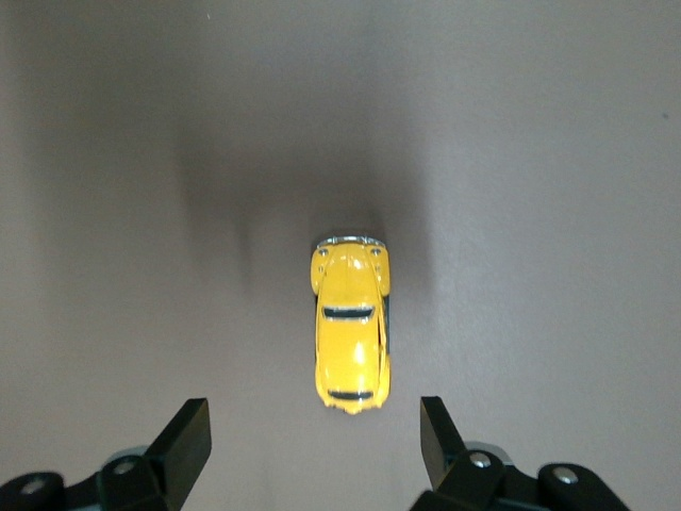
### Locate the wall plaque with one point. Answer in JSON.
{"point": null}

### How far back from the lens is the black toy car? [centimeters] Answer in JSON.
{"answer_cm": null}

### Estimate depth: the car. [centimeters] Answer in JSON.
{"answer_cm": 22.1}

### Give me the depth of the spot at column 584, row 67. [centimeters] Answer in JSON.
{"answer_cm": 22.8}

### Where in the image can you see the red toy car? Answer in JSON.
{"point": null}

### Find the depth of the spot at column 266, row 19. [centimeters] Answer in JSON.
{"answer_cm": 24.4}

